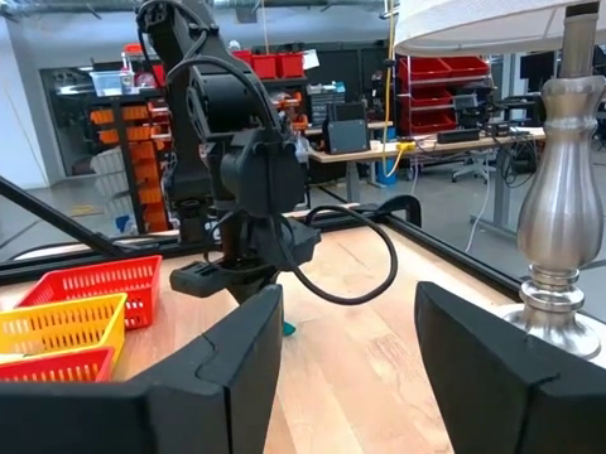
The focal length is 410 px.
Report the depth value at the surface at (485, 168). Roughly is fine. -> 178 in.
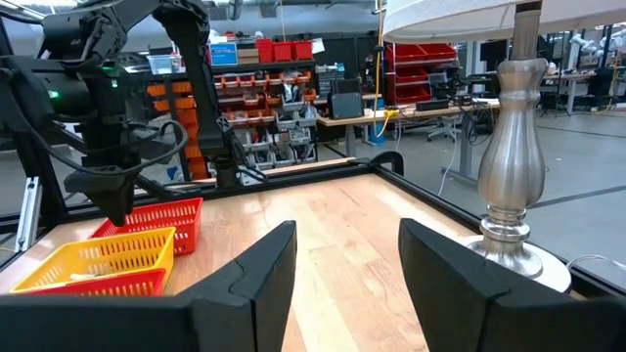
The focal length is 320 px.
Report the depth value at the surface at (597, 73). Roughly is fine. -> 187 in.
